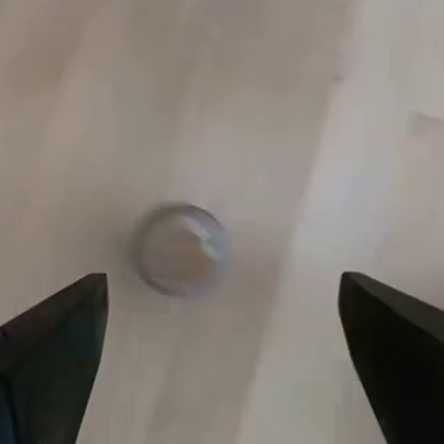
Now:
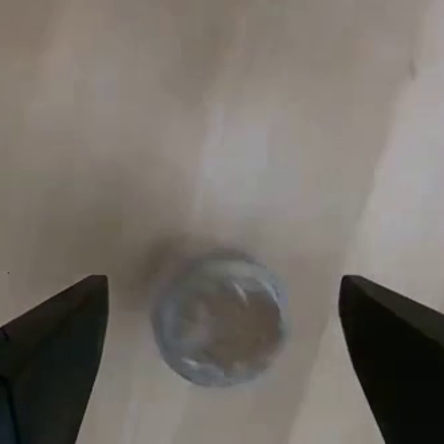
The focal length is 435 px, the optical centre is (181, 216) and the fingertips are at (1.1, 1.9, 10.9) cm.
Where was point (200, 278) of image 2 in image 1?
[169, 223]
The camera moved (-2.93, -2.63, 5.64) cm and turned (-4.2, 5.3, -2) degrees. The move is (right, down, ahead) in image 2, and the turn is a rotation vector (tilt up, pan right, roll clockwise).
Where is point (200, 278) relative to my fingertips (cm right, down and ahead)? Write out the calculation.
In image 1: (169, 223)
Lens distortion: small
Corrected for the turn = (169, 223) rotated by (4.2, -5.3, 2) degrees = (129, 190)
Disparity in y = 190 − 278 = -88 px
Pixels from centre = 190 − 216 = -26 px
Depth = (focal length × move down − pixels from centre × move ahead) / disparity = (435 × (-2.63) − (-26) × 5.64) / (-88) = (-1144.05 − (-146.64)) / (-88) = -997.41 / (-88) = 11.3 cm
Right of the camera = (x − centre x) × depth / focal length = (200 − 181) × 11.3 / 435 = 0.5 cm
Down from the camera = (y − centre y) × depth / focal length = (278 − 216) × 11.3 / 435 = 1.6 cm
From the fingertips = (right, down, depth) − fingertips = (0.5, 1.6, 11.3) − (1.1, 1.9, 10.9) = (-0.6, -0.3, 0.4) cm
Would the fingertips close on that exact spot? yes
